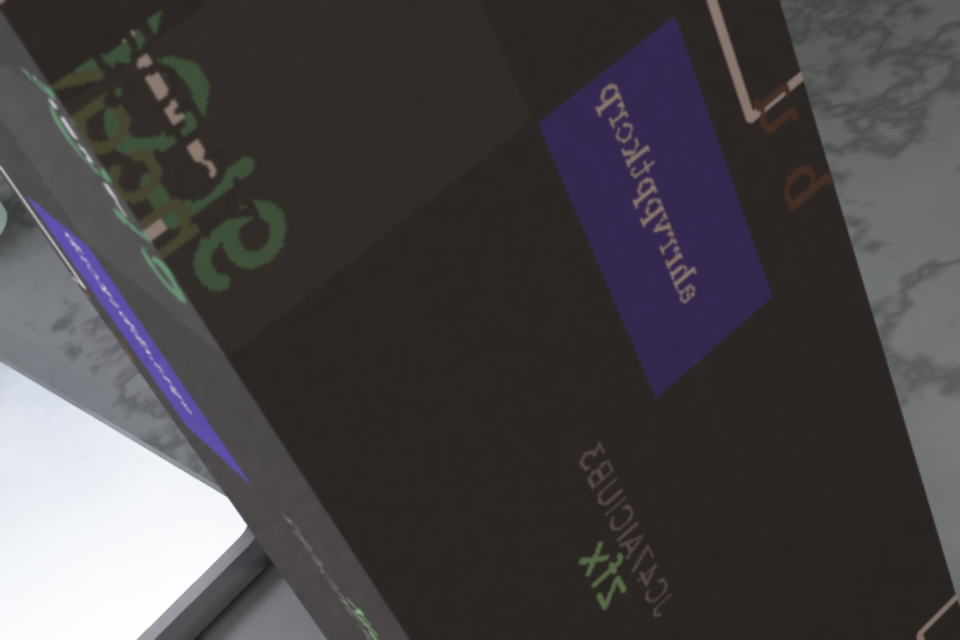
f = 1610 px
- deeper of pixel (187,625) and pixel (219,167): pixel (187,625)
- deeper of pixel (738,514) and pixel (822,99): pixel (822,99)
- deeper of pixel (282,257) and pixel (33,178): pixel (33,178)
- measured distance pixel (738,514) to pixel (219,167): 9 centimetres
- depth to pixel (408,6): 16 centimetres
